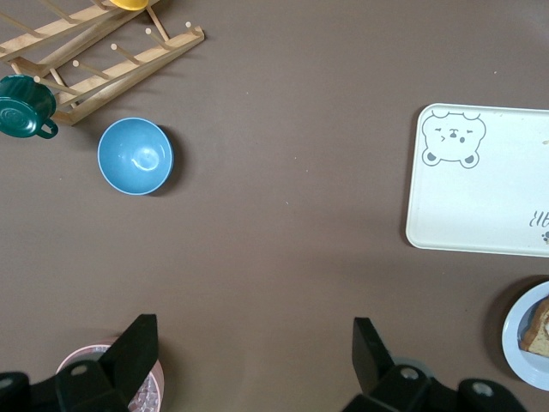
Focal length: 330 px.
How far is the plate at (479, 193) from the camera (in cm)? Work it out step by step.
True span ≈ 26.6 cm
Opposite edges: (476, 251), (486, 106)
Apparent span = √((486 − 476)² + (251 − 106)²) = 145 px
Depth = focal length × true span / apparent span = 330 × 26.6 / 145 = 60.5 cm
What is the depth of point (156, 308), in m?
0.669
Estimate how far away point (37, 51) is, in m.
0.628
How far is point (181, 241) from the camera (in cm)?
65.2
